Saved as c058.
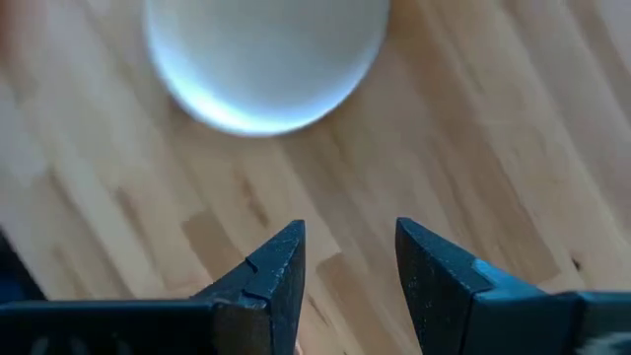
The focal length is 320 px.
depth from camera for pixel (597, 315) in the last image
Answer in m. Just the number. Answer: 0.037
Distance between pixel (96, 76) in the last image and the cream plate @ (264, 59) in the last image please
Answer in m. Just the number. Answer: 0.173
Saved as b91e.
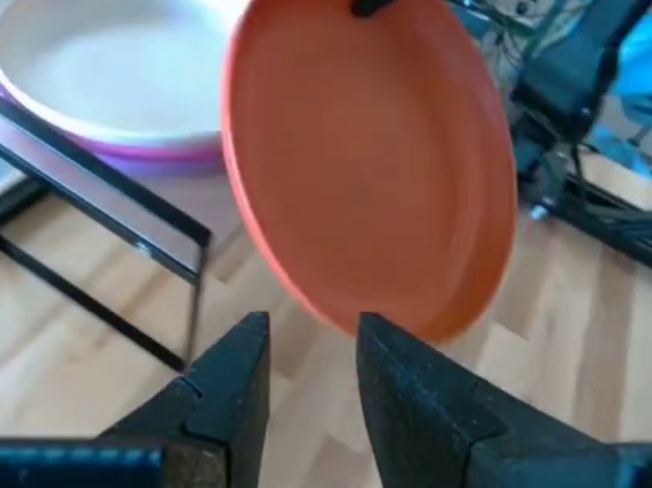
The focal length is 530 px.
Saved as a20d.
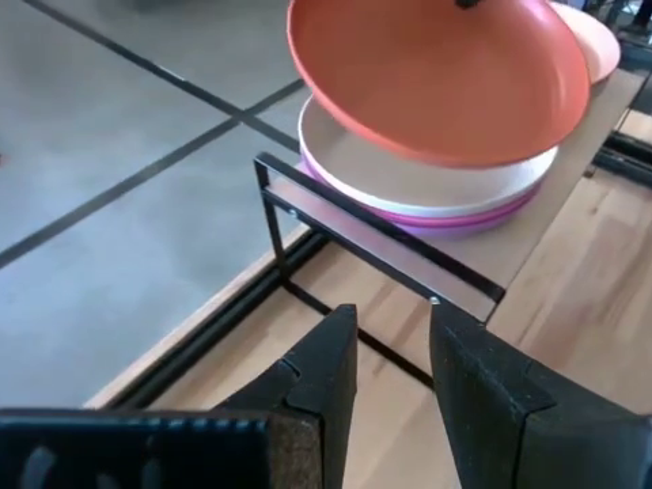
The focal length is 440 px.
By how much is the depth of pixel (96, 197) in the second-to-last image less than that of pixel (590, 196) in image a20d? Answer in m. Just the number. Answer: 0.267
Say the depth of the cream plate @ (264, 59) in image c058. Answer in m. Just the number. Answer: 0.291
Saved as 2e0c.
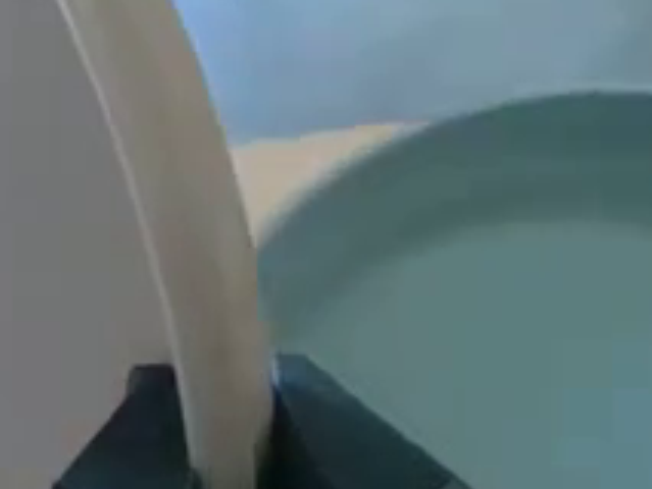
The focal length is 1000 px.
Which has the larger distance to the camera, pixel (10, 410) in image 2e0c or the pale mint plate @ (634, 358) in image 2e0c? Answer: pale mint plate @ (634, 358) in image 2e0c
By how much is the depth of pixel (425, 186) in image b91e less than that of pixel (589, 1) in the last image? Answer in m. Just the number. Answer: 1.355
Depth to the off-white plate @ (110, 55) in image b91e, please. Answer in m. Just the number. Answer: 0.377
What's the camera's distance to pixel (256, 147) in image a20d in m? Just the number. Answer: 2.087
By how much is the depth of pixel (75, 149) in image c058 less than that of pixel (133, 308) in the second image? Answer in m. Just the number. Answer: 0.093
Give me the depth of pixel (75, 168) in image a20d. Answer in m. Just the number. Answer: 2.008
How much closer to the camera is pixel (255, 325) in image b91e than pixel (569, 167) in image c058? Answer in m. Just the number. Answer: 0.179
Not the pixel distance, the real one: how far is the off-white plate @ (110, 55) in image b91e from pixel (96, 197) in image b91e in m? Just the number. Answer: 0.145
